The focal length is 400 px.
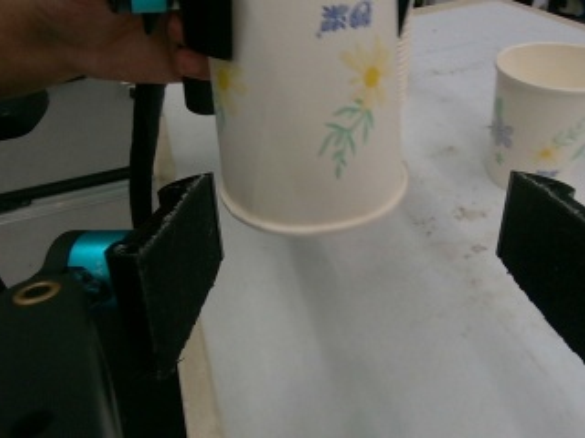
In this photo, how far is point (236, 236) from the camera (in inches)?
10.36

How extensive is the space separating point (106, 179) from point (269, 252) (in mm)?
1409

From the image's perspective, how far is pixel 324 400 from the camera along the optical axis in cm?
17.7

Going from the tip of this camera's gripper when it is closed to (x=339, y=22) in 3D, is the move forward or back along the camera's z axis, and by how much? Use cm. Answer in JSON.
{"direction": "back", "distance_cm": 1.9}

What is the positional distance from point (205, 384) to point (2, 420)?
15.5 cm

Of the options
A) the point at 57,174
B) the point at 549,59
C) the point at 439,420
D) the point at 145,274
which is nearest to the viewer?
the point at 145,274

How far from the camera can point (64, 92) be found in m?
2.13

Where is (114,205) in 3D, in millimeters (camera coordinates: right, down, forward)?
(-598, -47, 1399)

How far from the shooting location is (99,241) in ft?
0.28

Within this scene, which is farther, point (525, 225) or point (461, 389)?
point (461, 389)

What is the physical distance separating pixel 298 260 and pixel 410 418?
10.7cm

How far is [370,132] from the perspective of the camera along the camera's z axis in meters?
0.11

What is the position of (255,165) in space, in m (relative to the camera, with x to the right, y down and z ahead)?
(-0.011, -0.016, 0.117)

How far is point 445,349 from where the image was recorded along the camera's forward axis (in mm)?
185

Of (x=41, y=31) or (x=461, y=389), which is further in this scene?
(x=41, y=31)

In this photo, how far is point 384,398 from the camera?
6.80 inches

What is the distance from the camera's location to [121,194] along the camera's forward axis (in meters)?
1.44

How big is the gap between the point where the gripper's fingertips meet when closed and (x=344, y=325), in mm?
104

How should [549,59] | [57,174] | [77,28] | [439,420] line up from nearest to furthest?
[439,420] < [77,28] < [549,59] < [57,174]

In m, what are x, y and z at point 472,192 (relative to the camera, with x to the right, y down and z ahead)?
(0.125, -0.018, 0.264)

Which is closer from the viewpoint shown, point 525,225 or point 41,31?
point 525,225

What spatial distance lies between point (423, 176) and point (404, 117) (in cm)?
8.8

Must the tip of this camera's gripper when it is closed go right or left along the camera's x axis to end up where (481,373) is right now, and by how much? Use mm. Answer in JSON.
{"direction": "right", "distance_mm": 67}

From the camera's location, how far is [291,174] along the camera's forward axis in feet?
0.37

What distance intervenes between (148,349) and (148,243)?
0.02 m

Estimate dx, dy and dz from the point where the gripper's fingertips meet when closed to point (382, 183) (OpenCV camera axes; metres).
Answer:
(0.008, -0.017, 0.008)

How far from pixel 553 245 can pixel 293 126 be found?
0.07 meters
